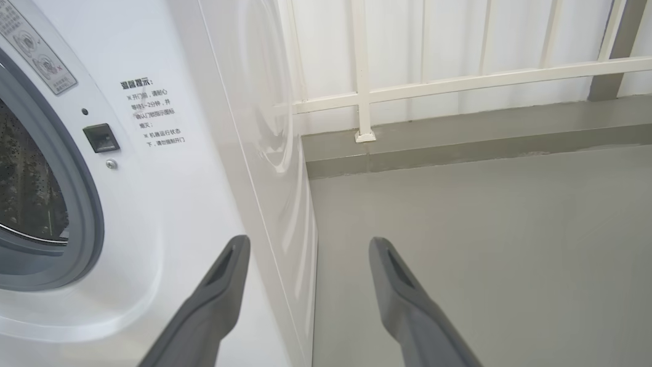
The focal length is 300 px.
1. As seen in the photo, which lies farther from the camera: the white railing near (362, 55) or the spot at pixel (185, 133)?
the white railing near (362, 55)
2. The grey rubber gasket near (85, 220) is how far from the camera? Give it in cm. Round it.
~26 cm
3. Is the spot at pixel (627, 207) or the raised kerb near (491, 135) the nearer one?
the spot at pixel (627, 207)
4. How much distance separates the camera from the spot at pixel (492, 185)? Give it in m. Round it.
~0.88 m
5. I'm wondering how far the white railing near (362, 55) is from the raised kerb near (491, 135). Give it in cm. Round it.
~48 cm
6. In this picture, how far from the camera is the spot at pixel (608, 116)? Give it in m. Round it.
~1.00 m
